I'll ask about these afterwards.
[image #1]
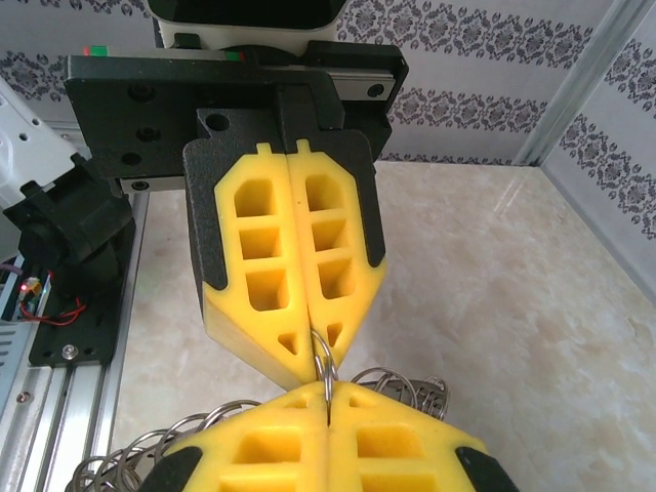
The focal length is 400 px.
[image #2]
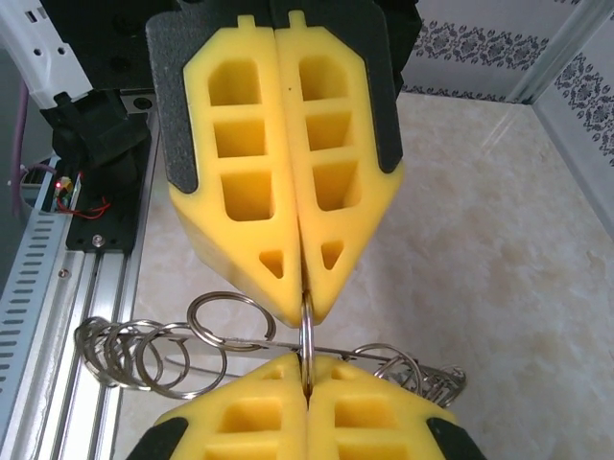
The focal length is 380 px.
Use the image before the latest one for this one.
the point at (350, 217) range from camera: 4.5 inches.
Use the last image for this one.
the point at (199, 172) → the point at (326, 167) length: 1.1 inches.
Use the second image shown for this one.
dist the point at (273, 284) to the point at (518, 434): 18.1 inches.
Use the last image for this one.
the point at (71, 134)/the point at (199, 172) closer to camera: The point at (199, 172).
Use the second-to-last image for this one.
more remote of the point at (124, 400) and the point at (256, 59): The point at (124, 400).
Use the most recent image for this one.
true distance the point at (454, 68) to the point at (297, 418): 33.2 inches.
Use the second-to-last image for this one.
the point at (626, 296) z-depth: 23.1 inches.
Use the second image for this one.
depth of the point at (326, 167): 3.2 inches.
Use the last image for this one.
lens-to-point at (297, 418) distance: 2.5 inches.
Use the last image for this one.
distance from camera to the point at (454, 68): 29.9 inches.
